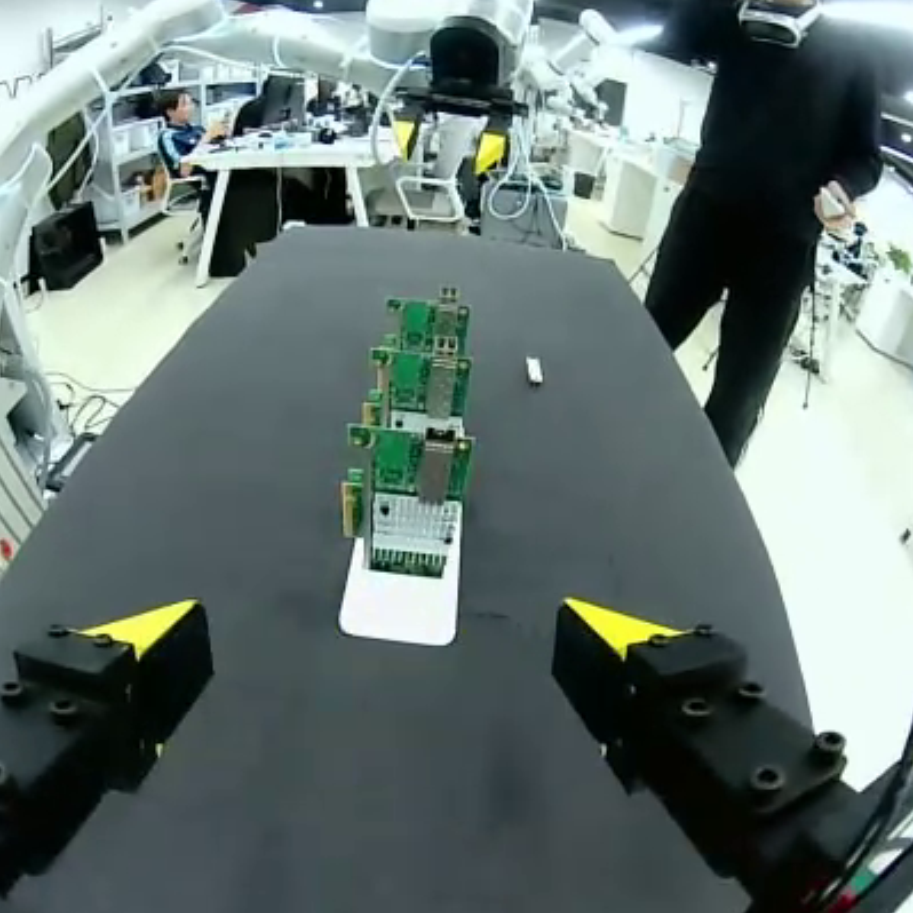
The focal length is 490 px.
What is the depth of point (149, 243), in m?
3.129
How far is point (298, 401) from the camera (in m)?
0.498
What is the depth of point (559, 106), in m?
2.404
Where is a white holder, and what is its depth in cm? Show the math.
Pixel: (387, 605)
Opposite edges: (349, 578), (459, 588)
Size in the image = sqrt((459 - 349)^2 + (588 - 578)^2) = 110 px
Physical size: about 7.9 cm
Distance = focal length * physical size / size in the image = 490 * 7.9 / 110 = 35.2 cm
